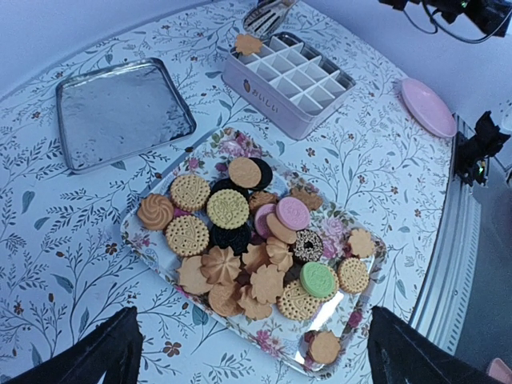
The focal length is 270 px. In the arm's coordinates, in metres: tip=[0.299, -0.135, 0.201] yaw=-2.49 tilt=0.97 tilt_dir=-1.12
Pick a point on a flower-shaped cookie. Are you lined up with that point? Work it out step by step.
Flower-shaped cookie: at (221, 266)
Going straight down, the gripper lands at: (203, 323)
Offset right in the image: about 0.013 m
Offset up in the image: about 0.059 m
Image right, in the arm's axes = (cos(yaw), sin(yaw)) = (cos(-2.49), sin(-2.49)) = (-0.795, -0.606)
Image up, in the arm's axes = (-sin(yaw), cos(yaw)) = (0.606, -0.795)
Move = offset right * image right + offset up * image up = 0.013 * (-0.795, -0.606) + 0.059 * (0.606, -0.795) = (0.025, -0.055) m
Goal = tip + move = (0.299, -0.135) + (0.025, -0.055) = (0.324, -0.190) m
Length of the move = sqrt(0.025^2 + (-0.055)^2) = 0.060 m
Lined up (within 0.02 m)? 0.060 >= 0.02, so no
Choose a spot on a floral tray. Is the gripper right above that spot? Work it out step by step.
Floral tray: at (278, 335)
Going straight down, the gripper lands at: (203, 323)
Offset right in the image: about 0.082 m
Offset up in the image: about -0.014 m
Image right, in the arm's axes = (cos(yaw), sin(yaw)) = (cos(-2.49), sin(-2.49)) = (-0.795, -0.606)
Image up, in the arm's axes = (-sin(yaw), cos(yaw)) = (0.606, -0.795)
Move = offset right * image right + offset up * image up = 0.082 * (-0.795, -0.606) + (-0.014) * (0.606, -0.795) = (-0.074, -0.039) m
Goal = tip + move = (0.299, -0.135) + (-0.074, -0.039) = (0.225, -0.174) m
Length of the move = sqrt((-0.074)^2 + (-0.039)^2) = 0.084 m
Lined up (within 0.02 m)? 0.084 >= 0.02, so no
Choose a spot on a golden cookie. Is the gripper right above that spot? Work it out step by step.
Golden cookie: at (187, 235)
Going straight down, the gripper lands at: (203, 323)
Offset right in the image: about -0.023 m
Offset up in the image: about 0.093 m
Image right, in the arm's axes = (cos(yaw), sin(yaw)) = (cos(-2.49), sin(-2.49)) = (-0.795, -0.606)
Image up, in the arm's axes = (-sin(yaw), cos(yaw)) = (0.606, -0.795)
Move = offset right * image right + offset up * image up = -0.023 * (-0.795, -0.606) + 0.093 * (0.606, -0.795) = (0.075, -0.060) m
Goal = tip + move = (0.299, -0.135) + (0.075, -0.060) = (0.374, -0.195) m
Length of the move = sqrt(0.075^2 + (-0.060)^2) = 0.096 m
Lined up (within 0.02 m)? 0.096 >= 0.02, so no
